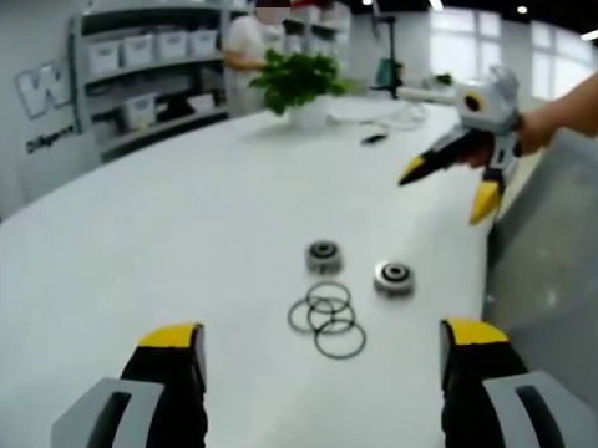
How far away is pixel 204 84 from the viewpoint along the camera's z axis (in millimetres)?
2587

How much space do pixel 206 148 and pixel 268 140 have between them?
0.214 m

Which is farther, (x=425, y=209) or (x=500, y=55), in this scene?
(x=500, y=55)

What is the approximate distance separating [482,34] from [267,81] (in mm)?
4690

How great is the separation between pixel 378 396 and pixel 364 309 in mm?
93

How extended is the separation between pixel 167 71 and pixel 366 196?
8.907 ft

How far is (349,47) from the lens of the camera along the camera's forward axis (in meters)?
3.928

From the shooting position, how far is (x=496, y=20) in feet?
8.249

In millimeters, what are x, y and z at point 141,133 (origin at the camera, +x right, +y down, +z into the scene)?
(-1337, -719, 1841)

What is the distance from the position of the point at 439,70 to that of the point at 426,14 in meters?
1.165

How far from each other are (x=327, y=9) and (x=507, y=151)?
4378 millimetres

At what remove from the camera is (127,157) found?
2.914 ft

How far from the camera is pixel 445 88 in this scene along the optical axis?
3.214m

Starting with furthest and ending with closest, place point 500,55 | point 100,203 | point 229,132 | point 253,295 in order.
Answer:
point 500,55
point 229,132
point 100,203
point 253,295

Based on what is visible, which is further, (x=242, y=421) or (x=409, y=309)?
(x=409, y=309)

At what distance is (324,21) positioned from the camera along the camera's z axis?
10.335ft

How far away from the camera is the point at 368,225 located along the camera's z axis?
363mm

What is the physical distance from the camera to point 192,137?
101.7 cm

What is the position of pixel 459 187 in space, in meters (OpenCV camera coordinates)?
(0.308, -0.066, 0.440)

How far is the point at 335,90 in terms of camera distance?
806mm

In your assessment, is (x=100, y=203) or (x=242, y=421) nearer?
(x=242, y=421)

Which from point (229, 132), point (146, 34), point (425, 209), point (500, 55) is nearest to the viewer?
point (425, 209)

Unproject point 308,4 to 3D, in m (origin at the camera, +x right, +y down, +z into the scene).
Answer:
(0.067, -3.088, 2.790)
